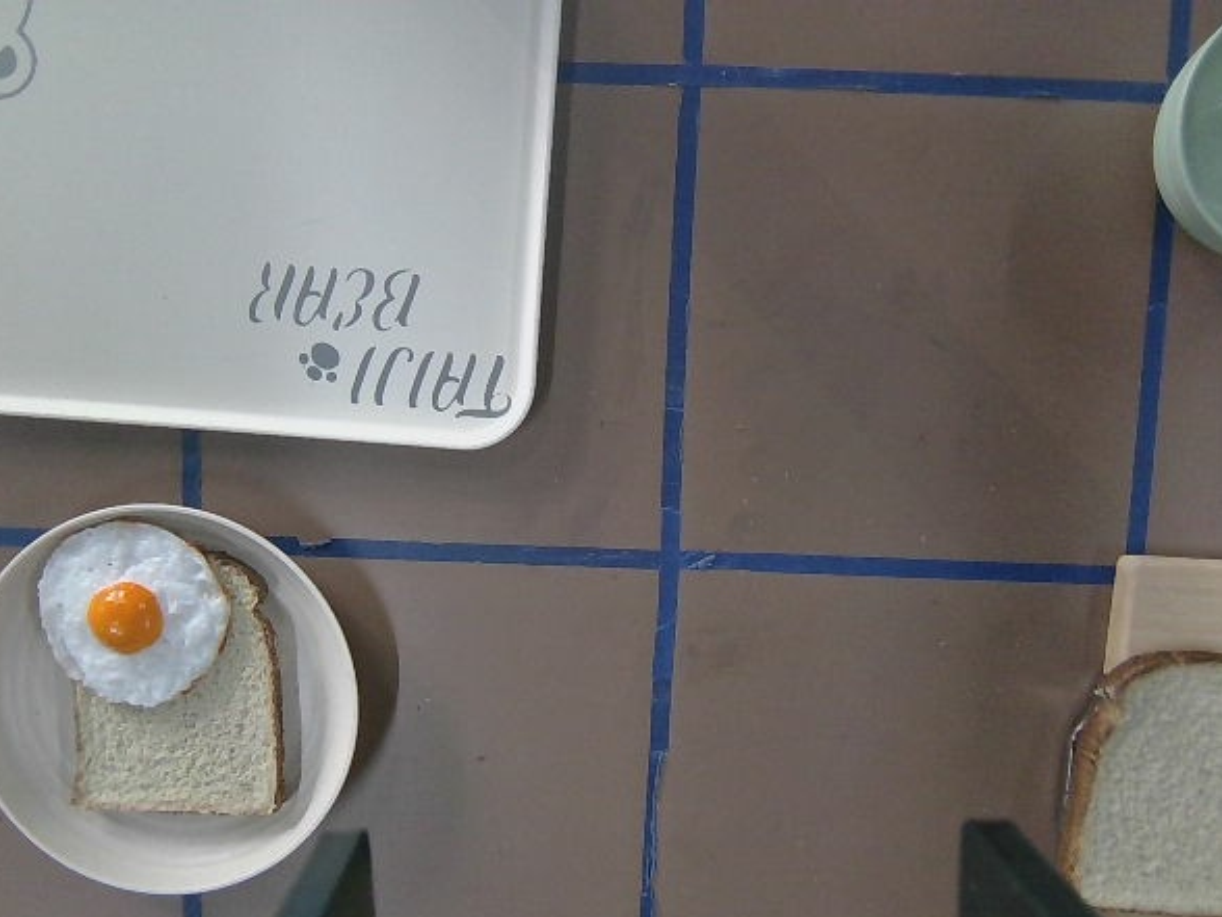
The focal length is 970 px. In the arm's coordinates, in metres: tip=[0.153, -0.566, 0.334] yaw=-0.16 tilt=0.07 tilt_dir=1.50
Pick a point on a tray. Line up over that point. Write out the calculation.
Tray: pixel (254, 217)
Spot straight below the gripper: (618, 585)
Gap right in the image ≈ -0.175 m
Gap up in the image ≈ 0.187 m
Image right, in the arm's axes = (cos(yaw), sin(yaw)) = (cos(-0.16), sin(-0.16)) = (0.987, -0.159)
Image up, in the arm's axes = (-sin(yaw), cos(yaw)) = (0.159, 0.987)
Move = gap right × image right + gap up × image up = -0.175 × (0.987, -0.159) + 0.187 × (0.159, 0.987) = (-0.143, 0.212) m
Goal = tip + move = (0.153, -0.566) + (-0.143, 0.212) = (0.010, -0.354) m
Distance to move = √((-0.143)² + 0.212²) = 0.256 m
Lined up before the move (within 0.02 m)? 0.256 ≥ 0.02, so no
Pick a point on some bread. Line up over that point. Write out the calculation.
Bread: pixel (1154, 841)
Spot straight below the gripper: (618, 585)
Gap right in the image ≈ 0.270 m
Gap up in the image ≈ -0.135 m
Image right, in the arm's axes = (cos(yaw), sin(yaw)) = (cos(-0.16), sin(-0.16)) = (0.987, -0.159)
Image up, in the arm's axes = (-sin(yaw), cos(yaw)) = (0.159, 0.987)
Move = gap right × image right + gap up × image up = 0.270 × (0.987, -0.159) + (-0.135) × (0.159, 0.987) = (0.245, -0.176) m
Goal = tip + move = (0.153, -0.566) + (0.245, -0.176) = (0.398, -0.742) m
Distance to move = √(0.245² + (-0.176)²) = 0.302 m
Lined up before the move (within 0.02 m)? 0.302 ≥ 0.02, so no
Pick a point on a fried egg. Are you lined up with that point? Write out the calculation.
Fried egg: pixel (134, 604)
Spot straight below the gripper: (618, 585)
Gap right in the image ≈ -0.233 m
Gap up in the image ≈ -0.001 m
Image right, in the arm's axes = (cos(yaw), sin(yaw)) = (cos(-0.16), sin(-0.16)) = (0.987, -0.159)
Image up, in the arm's axes = (-sin(yaw), cos(yaw)) = (0.159, 0.987)
Move = gap right × image right + gap up × image up = -0.233 × (0.987, -0.159) + (-0.001) × (0.159, 0.987) = (-0.230, 0.036) m
Goal = tip + move = (0.153, -0.566) + (-0.230, 0.036) = (-0.077, -0.530) m
Distance to move = √((-0.230)² + 0.036²) = 0.233 m
Lined up (within 0.02 m)? 0.233 ≥ 0.02, so no
